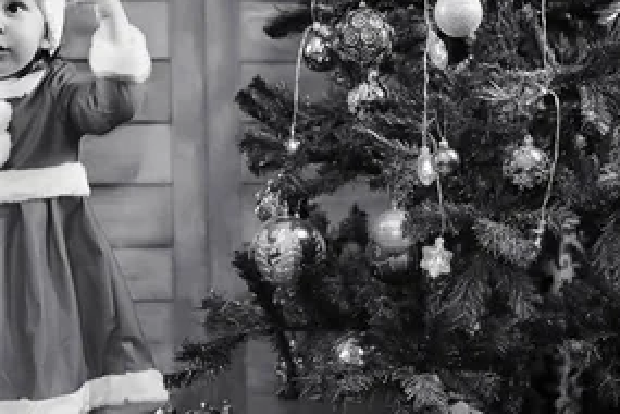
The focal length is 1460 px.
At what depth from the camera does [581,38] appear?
231cm

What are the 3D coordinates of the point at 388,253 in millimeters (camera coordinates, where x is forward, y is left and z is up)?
(2205, -118, -70)

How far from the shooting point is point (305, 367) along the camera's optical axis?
2.27m

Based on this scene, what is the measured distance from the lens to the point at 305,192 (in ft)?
7.70

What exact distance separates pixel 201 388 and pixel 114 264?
1.05 m

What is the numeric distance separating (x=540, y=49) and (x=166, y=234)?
110cm

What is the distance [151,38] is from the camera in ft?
10.1

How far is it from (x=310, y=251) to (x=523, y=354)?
14.5 inches

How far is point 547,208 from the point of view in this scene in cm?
223

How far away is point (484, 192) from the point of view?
7.41 feet

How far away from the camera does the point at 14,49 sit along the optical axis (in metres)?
2.12

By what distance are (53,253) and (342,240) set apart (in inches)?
23.2

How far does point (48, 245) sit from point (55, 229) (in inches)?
0.9

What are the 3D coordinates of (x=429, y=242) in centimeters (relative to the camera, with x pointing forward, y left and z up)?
(226, -18, -6)

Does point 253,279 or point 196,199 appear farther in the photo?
point 196,199

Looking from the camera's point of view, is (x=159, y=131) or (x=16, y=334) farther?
(x=159, y=131)

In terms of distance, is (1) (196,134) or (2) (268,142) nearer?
(2) (268,142)

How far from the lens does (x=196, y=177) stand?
10.3 ft

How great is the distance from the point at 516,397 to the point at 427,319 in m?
0.22

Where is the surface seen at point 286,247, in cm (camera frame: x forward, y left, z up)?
(223, 4, -6)

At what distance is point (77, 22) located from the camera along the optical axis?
3.09m
